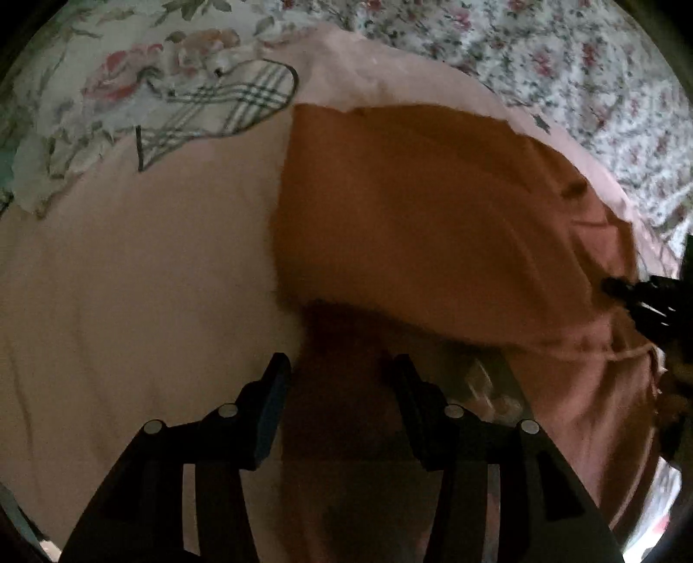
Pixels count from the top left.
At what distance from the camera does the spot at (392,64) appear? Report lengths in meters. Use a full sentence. From where the picture was taken, the spot at (392,64) is about 0.244 m away.
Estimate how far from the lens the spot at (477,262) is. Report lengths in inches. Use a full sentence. The spot at (477,262) appears at a camera distance of 6.0 in.
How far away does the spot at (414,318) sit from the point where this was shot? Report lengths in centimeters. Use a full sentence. Along the camera's viewing axis, the spot at (414,318) is 14.1 cm out.
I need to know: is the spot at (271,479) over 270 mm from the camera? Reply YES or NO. NO.
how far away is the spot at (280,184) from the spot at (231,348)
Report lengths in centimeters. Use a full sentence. Taking depth into account, the spot at (231,348) and the spot at (280,184) are 11.7 cm apart.
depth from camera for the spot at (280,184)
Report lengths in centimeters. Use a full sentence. Along the camera's viewing axis, the spot at (280,184) is 17.8 cm out.
